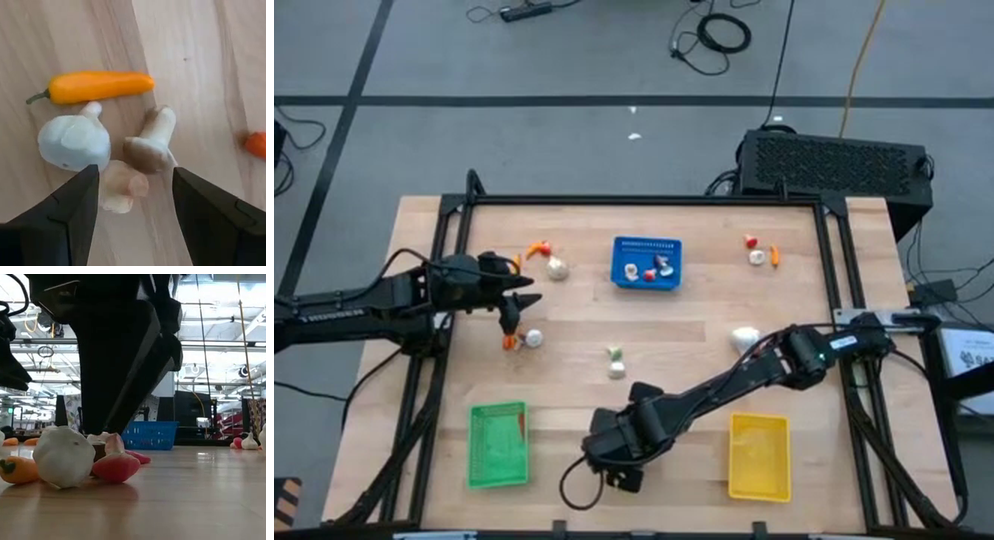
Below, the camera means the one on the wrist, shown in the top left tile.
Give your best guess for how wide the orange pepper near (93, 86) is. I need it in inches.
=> 0.6 in
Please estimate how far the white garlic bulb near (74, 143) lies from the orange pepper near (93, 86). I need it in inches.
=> 1.3 in
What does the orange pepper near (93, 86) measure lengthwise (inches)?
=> 2.5 in
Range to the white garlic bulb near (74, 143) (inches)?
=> 4.2 in
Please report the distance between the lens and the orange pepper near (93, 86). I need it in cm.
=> 12.4 cm
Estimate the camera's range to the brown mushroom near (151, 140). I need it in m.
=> 0.117 m
